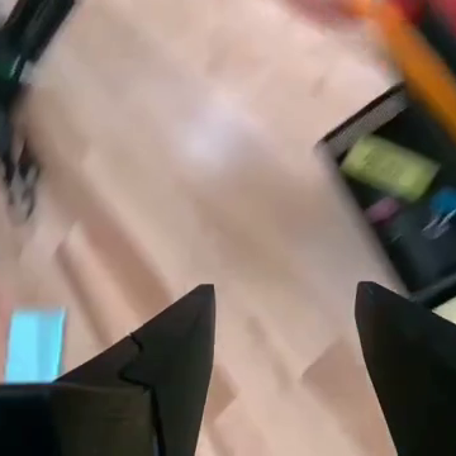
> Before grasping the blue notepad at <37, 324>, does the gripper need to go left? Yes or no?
Yes.
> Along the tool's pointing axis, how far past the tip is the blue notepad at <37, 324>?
23.6 cm.
